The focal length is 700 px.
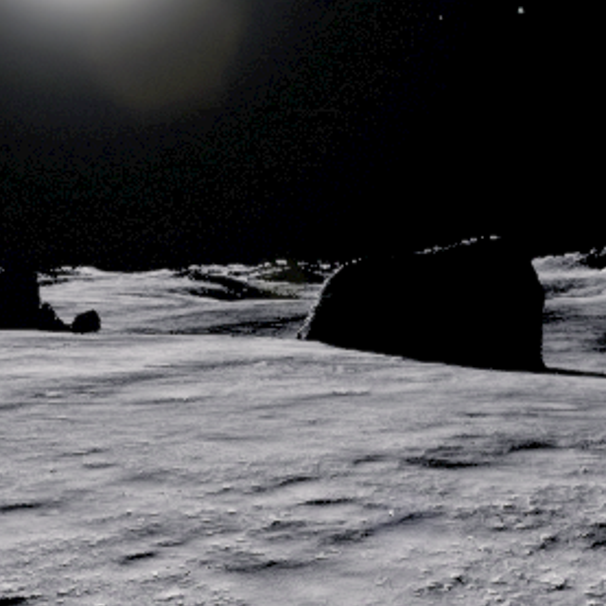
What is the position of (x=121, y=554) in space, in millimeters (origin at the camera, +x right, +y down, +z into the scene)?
(-1770, 2503, 6683)

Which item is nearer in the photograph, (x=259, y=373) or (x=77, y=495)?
(x=77, y=495)

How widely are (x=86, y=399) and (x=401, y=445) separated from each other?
935 centimetres

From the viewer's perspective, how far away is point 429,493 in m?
8.06

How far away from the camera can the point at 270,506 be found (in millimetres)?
7928

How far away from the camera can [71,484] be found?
9.48 meters

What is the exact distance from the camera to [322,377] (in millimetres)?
19308

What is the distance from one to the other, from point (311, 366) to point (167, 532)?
14827mm

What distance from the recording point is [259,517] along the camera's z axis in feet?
24.8

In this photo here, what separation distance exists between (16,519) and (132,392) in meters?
9.91

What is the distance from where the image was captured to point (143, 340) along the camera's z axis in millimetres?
34563

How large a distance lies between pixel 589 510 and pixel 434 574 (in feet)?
7.83

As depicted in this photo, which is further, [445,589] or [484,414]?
[484,414]

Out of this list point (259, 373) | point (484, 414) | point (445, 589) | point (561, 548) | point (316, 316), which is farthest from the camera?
point (316, 316)

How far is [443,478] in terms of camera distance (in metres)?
8.73

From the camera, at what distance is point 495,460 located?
9610mm

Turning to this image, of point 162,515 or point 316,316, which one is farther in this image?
point 316,316

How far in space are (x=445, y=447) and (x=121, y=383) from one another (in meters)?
11.6

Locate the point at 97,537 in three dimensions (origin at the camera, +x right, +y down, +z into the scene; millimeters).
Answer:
(-2160, 2515, 7236)

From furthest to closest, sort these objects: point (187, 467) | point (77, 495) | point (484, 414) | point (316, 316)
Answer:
point (316, 316) > point (484, 414) > point (187, 467) > point (77, 495)

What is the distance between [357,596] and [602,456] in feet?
18.9

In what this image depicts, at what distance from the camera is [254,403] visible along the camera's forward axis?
15.3 m

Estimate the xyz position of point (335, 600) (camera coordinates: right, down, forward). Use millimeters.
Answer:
(264, 2390, 5300)
